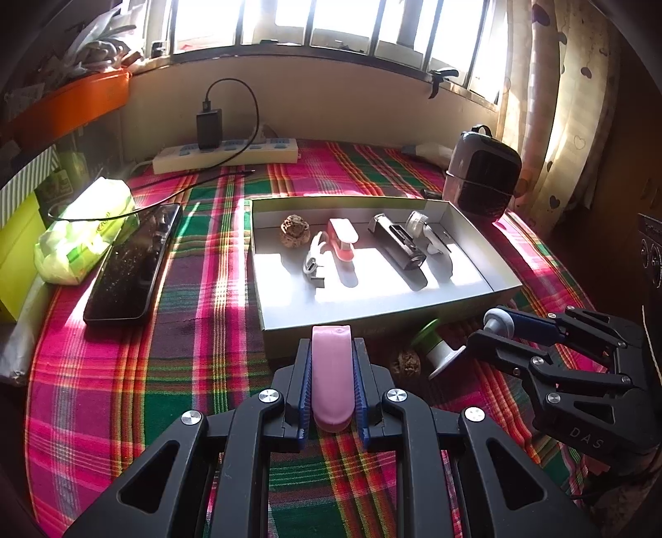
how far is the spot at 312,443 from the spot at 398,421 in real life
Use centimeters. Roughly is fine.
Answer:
They're about 8 cm apart.
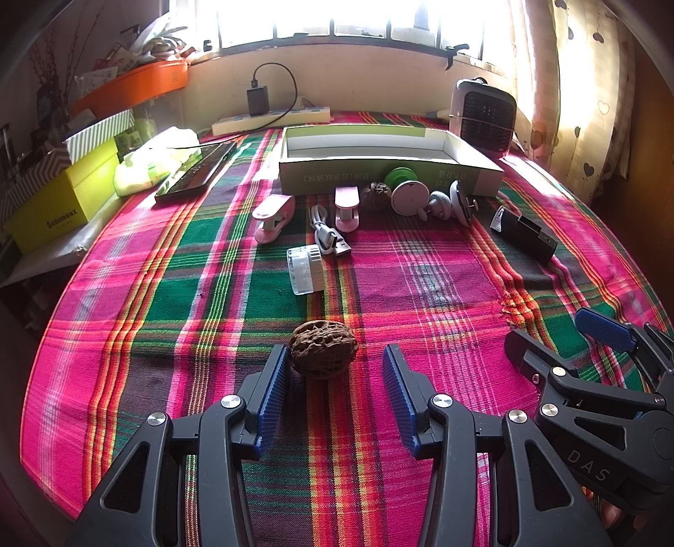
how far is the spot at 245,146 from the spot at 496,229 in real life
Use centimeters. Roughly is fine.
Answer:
They're about 38 cm apart.
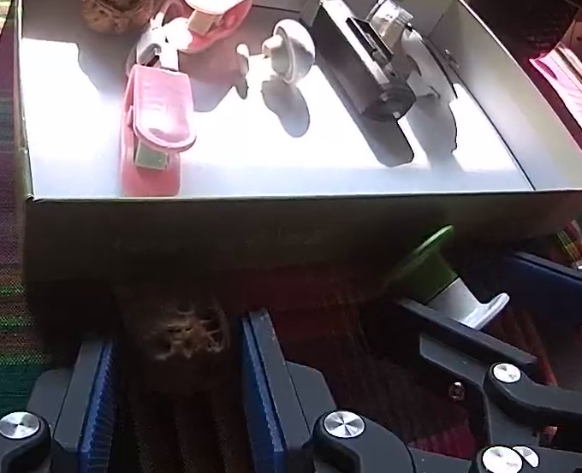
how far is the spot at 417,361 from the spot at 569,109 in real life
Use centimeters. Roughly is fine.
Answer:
They're about 32 cm apart.
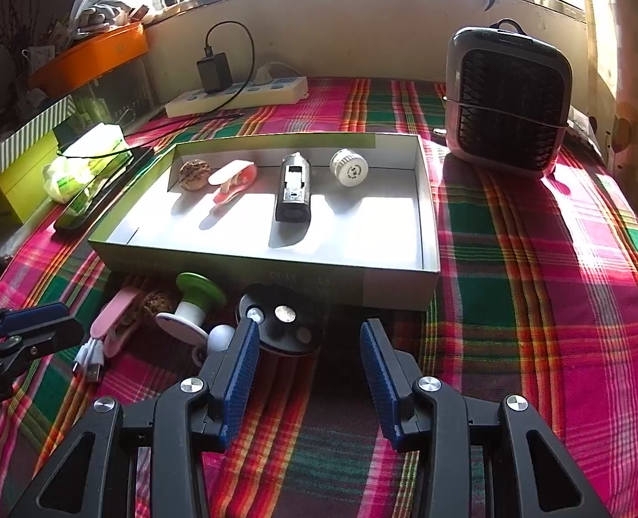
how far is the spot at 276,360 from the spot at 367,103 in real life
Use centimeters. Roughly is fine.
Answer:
They're about 37 cm apart.
